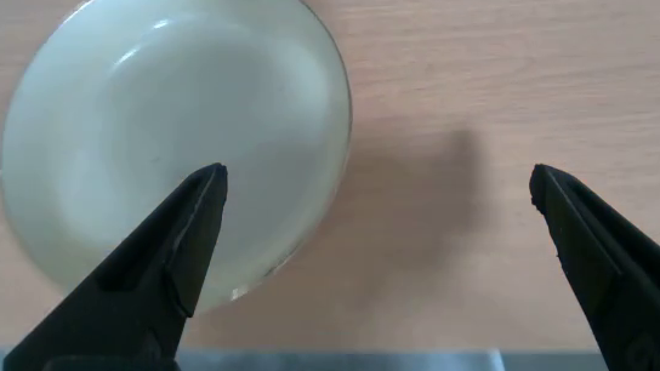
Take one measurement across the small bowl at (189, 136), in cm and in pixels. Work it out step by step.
Real size: about 15.6 cm
Opposite edges: (8, 113), (347, 157)
Size in the image = sqrt((347 - 8)^2 + (157 - 113)^2) = 342 px
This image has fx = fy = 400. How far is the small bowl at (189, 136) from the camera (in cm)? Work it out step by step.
Distance = focal length * real size / size in the image = 400 * 15.6 / 342 = 18.2 cm
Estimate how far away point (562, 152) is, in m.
0.173
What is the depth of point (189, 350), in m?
0.162
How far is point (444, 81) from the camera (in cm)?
18.5
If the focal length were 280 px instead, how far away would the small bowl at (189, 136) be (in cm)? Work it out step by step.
Distance = focal length * real size / size in the image = 280 * 15.6 / 342 = 12.8 cm
